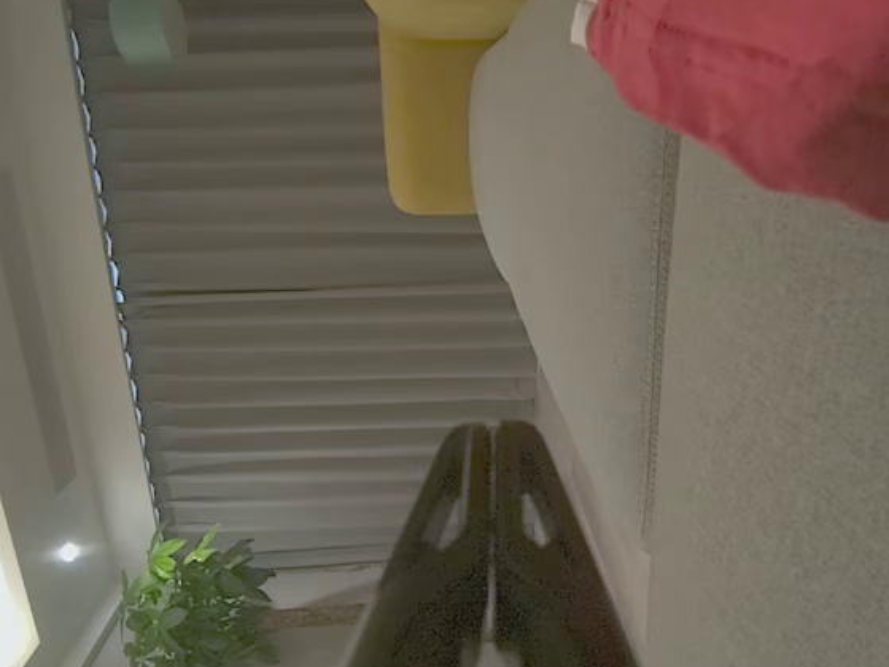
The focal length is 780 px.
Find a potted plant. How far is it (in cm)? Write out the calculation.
Location: (197, 602)
Edges: (149, 557), (236, 666)
Apparent size = sqrt((236 - 149)**2 + (666 - 557)**2) = 139 px
Physical size ~ 66.7 cm
Distance = focal length * physical size / apparent size = 780 * 66.7 / 139 = 374.3 cm
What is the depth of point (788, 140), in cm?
10.7
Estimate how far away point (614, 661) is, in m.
0.07
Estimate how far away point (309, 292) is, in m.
3.90
